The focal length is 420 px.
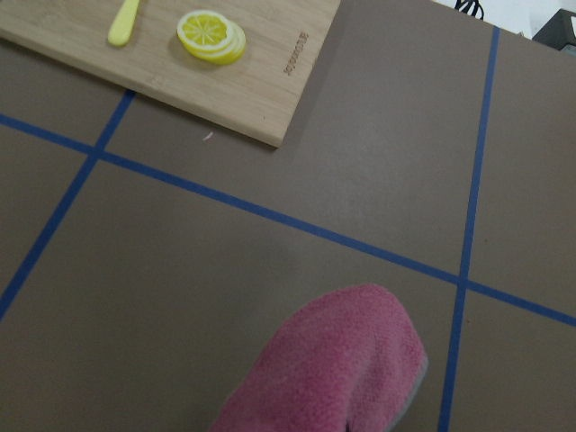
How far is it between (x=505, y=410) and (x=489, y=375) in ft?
0.115

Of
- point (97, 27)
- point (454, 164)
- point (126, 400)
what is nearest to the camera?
point (126, 400)

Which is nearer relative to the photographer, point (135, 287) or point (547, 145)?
point (135, 287)

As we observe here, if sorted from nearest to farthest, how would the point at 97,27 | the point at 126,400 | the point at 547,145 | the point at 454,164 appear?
the point at 126,400 < the point at 97,27 < the point at 454,164 < the point at 547,145

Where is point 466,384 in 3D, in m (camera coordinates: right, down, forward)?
(0.163, 0.156, 0.381)

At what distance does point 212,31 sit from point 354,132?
16.2cm

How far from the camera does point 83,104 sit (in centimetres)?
34.2

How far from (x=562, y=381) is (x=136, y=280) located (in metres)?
0.416

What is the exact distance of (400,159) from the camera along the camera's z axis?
41.4 cm

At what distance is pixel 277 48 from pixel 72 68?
0.183m

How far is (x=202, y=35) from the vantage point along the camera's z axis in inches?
14.85

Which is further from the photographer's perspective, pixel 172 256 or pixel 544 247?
pixel 544 247

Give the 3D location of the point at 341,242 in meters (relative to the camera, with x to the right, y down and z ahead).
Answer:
(0.047, 0.025, 0.375)

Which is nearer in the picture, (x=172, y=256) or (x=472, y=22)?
(x=172, y=256)

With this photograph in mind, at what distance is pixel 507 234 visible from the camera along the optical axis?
0.428 meters

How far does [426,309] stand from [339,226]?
0.111 metres

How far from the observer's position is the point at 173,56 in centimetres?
37.1

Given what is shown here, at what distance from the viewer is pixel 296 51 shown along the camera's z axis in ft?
1.340

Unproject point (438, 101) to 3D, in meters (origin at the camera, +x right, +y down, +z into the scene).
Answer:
(0.159, -0.121, 0.443)

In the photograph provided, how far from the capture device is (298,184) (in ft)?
1.237

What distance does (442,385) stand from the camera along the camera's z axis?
374 mm

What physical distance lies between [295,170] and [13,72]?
0.802ft

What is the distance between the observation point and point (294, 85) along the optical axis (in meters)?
0.399
